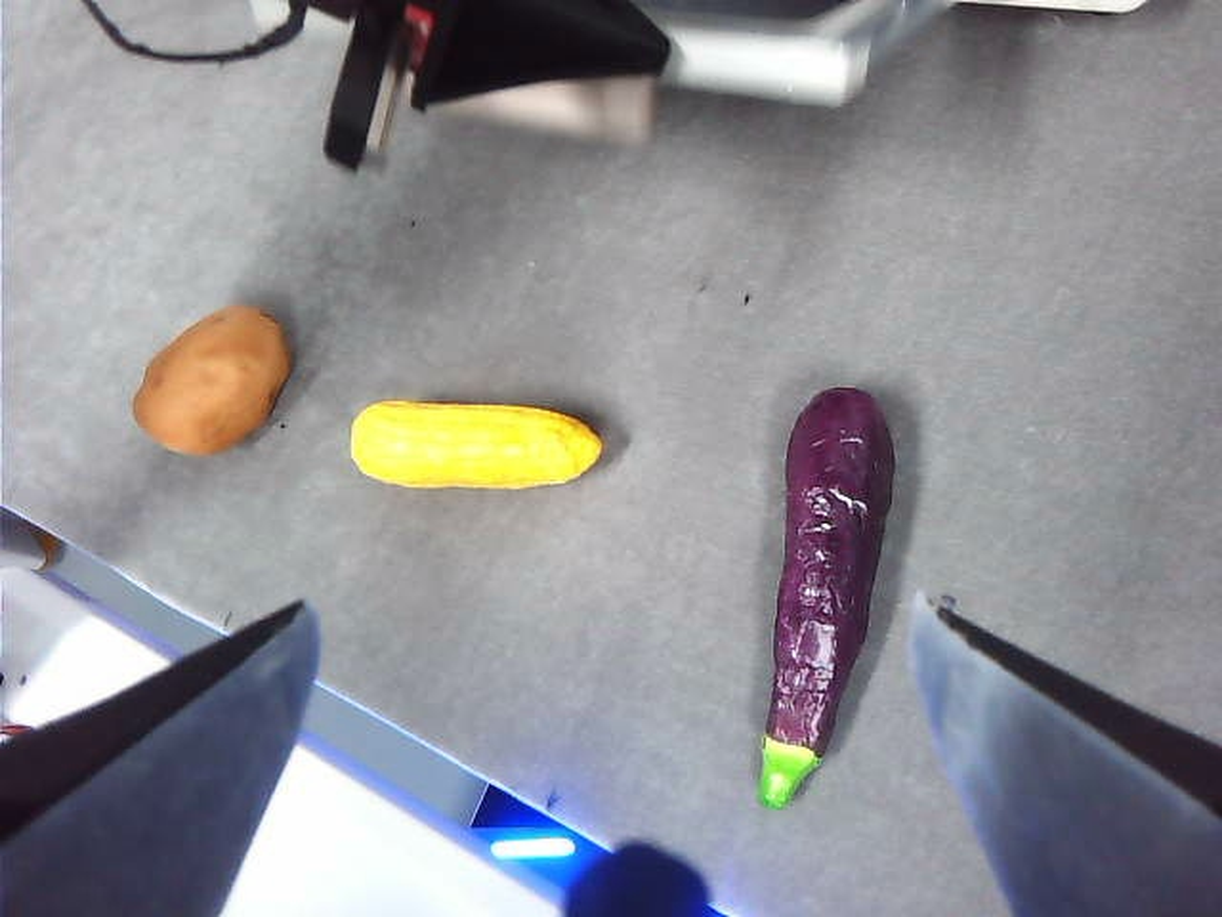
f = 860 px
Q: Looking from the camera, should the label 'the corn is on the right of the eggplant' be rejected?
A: yes
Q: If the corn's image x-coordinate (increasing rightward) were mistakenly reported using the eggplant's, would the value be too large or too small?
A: too large
